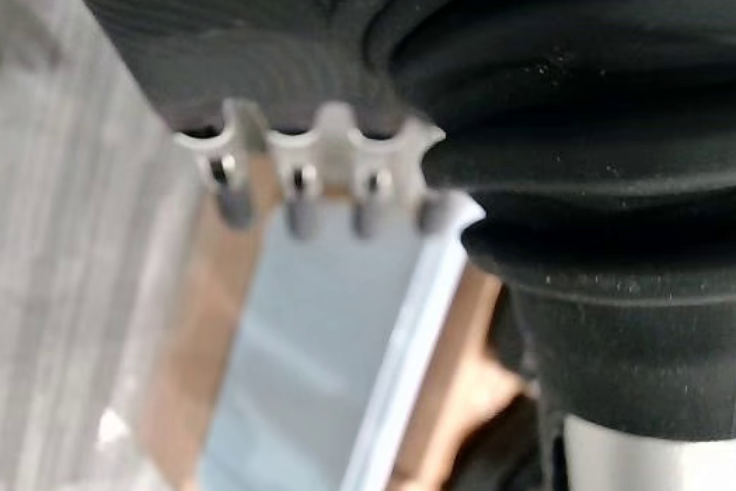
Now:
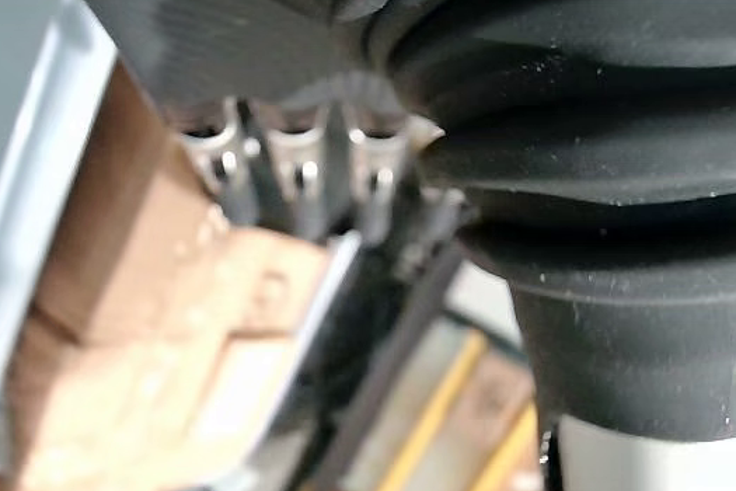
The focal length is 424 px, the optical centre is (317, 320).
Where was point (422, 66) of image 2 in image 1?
on the gripper
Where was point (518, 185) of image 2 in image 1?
on the gripper
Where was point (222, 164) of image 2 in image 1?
on the gripper
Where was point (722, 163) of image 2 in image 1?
on the gripper
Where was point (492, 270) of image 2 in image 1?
on the gripper
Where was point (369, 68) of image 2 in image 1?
on the gripper
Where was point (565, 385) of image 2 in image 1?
on the gripper
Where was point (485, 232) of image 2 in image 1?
on the gripper
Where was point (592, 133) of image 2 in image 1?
on the gripper
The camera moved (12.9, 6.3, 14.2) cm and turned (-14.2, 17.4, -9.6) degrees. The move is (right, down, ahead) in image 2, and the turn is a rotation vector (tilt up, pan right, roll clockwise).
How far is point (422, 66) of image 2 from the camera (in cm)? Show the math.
Same point in image 1: it moves with the camera, so can't triangulate
Estimated depth ≈ 6.4 cm
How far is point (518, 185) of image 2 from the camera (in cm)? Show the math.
Same point in image 1: it moves with the camera, so can't triangulate
Estimated depth ≈ 5.8 cm
